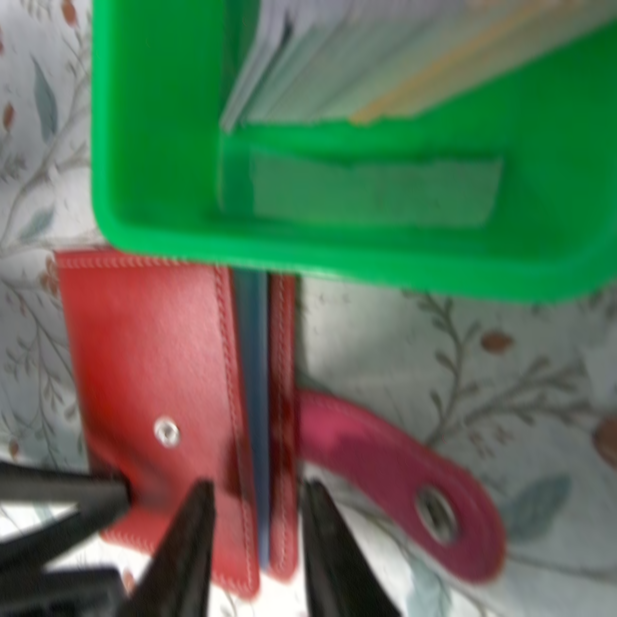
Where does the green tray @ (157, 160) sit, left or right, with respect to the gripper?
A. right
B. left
B. left
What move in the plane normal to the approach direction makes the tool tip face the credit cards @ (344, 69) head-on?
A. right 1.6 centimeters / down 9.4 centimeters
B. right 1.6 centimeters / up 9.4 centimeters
B. right 1.6 centimeters / up 9.4 centimeters
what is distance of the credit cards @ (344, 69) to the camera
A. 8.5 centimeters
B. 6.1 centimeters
B. 6.1 centimeters
